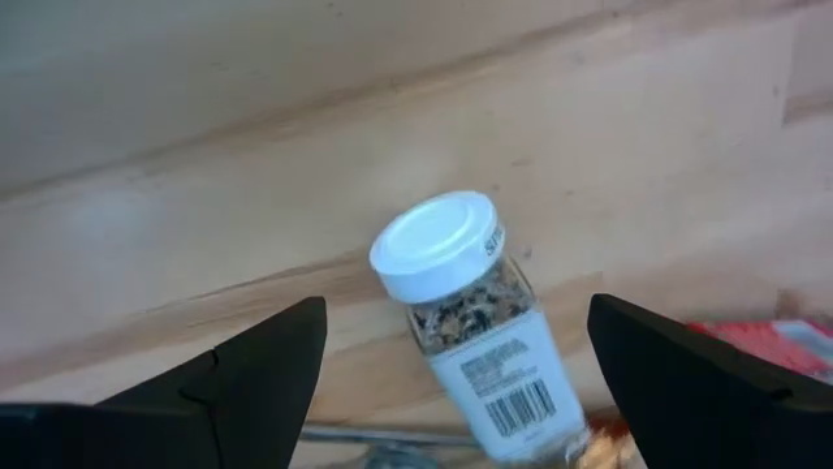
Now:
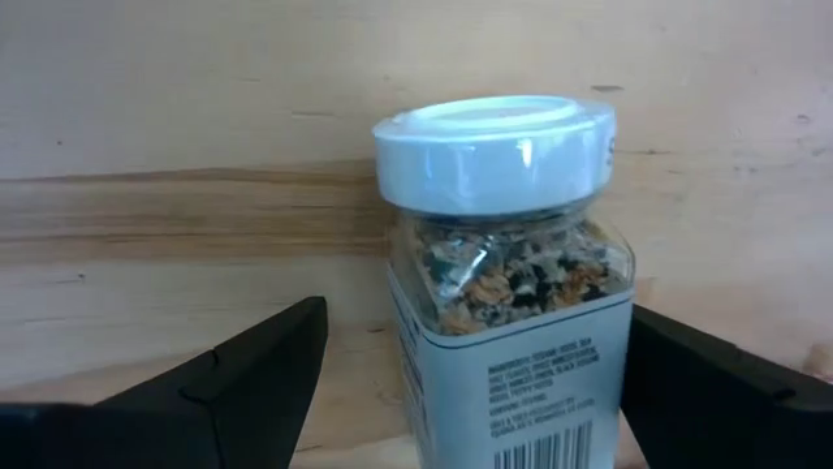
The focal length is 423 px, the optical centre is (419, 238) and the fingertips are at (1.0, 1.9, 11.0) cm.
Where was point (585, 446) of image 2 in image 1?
[543, 391]
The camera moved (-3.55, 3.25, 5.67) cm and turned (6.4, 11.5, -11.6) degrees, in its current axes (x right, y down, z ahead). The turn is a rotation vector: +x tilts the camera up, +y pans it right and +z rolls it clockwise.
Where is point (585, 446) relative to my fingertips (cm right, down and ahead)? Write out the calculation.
Match in image 1: (543, 391)
Lens distortion: small
With the camera's turn undone = (543, 391) rotated by (-6.4, -11.5, 11.6) degrees = (421, 455)
Shift in x = 421 - 585 = -164 px
Pixels from centre = 421 - 419 = 2 px
Depth = (focal length · move right - pixels from centre · move ahead) / shift = (423 · (-3.55) - 2 · 5.67) / (-164) = (-1501.65 - 11.34) / (-164) = -1512.99 / (-164) = 9.2 cm
Right of the camera = (x - centre x) · depth / focal length = (585 - 419) · 9.2 / 423 = 3.6 cm
Down from the camera = (y - centre y) · depth / focal length = (446 - 238) · 9.2 / 423 = 4.5 cm
Offset = (right, down, depth) - fingertips = (3.6, 4.5, 9.2) - (1.0, 1.9, 11.0) = (2.6, 2.6, -1.8) cm
Between the fingers? no
